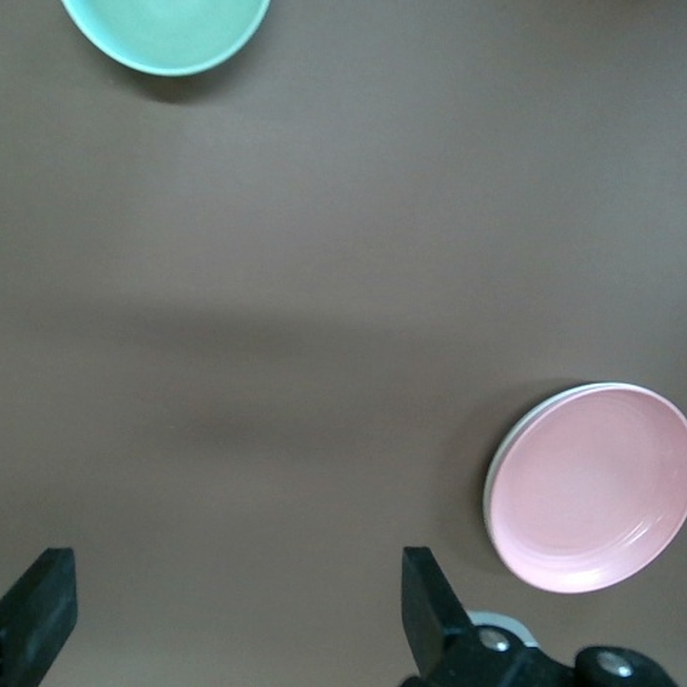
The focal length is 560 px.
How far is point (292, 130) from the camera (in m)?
0.41
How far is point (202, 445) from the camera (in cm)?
46.6
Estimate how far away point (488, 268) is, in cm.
45.0
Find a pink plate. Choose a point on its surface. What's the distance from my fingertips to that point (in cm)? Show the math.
Where the fingertips would meet: at (240, 559), depth: about 16.4 cm
Pink plate: at (593, 478), depth: about 49.8 cm
Ahead = object depth - fingertip depth = 49.8 - 16.4 = 33.4 cm
Right of the fingertips: about 29.8 cm
Down from the fingertips: about 5.4 cm
Total distance = sqrt(ahead^2 + right^2 + down^2) = sqrt(33.4^2 + 29.8^2 + 5.4^2) = 45.1 cm
